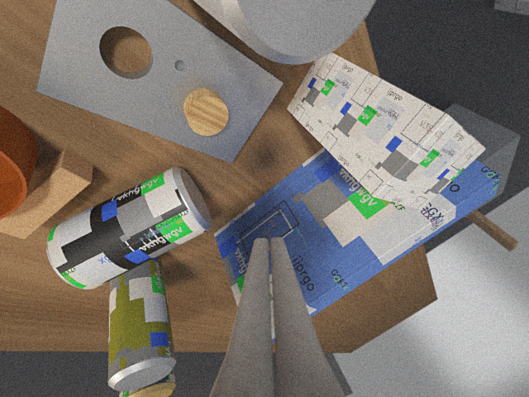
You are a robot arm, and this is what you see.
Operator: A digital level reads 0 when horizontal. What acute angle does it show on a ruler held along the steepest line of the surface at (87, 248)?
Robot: 45°.
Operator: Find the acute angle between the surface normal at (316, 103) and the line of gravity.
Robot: 90°.
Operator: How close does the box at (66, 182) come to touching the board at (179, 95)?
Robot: 43 mm.
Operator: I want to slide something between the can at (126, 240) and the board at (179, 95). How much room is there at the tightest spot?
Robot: 21 mm.
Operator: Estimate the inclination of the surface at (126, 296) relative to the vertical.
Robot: 0°.
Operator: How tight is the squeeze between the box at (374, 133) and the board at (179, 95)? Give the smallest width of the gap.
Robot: 25 mm.
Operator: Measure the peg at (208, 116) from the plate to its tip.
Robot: 15 mm.
